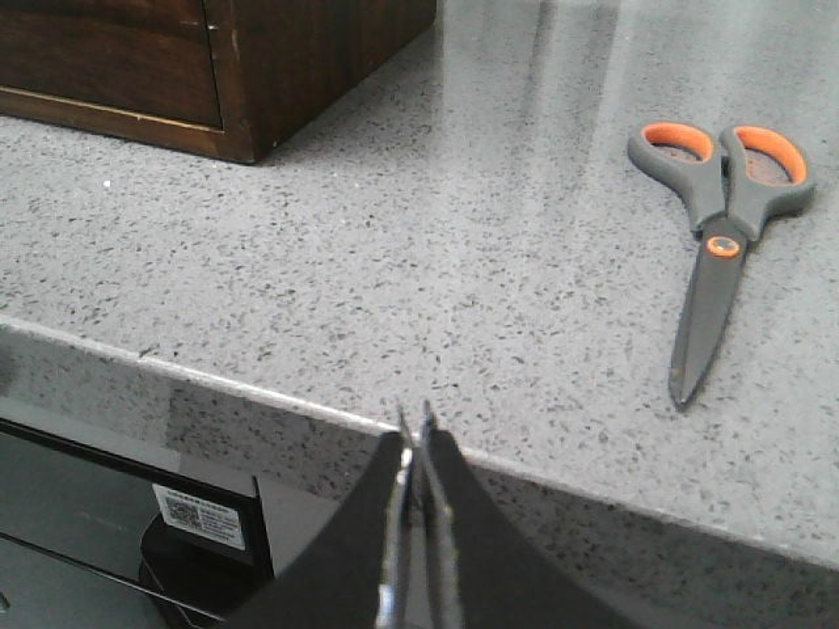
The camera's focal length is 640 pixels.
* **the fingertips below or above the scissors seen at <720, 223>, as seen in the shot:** below
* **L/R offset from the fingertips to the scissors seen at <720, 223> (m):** right 0.116
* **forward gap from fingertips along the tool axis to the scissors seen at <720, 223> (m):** 0.146
